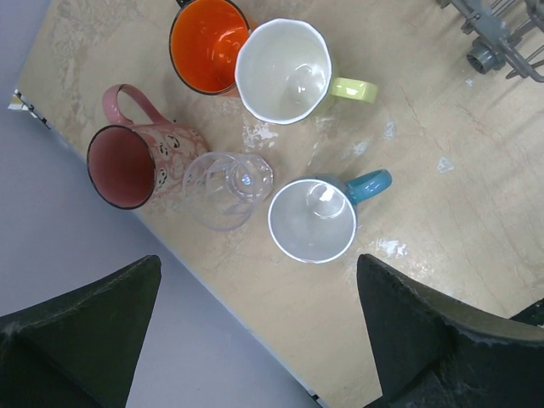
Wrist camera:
Were the mug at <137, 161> swapped with the yellow-green cup at <287, 82>, would the mug move toward the left side of the frame?
A. no B. yes
A
For a vector drawn from the mug to the yellow-green cup at <287, 82> in image coordinates, does its horizontal component point left or right?
A. left B. right
B
With scissors working down from the picture's top, which of the orange cup at <210, 30> or the mug do they reach first?
A. the mug B. the orange cup
B
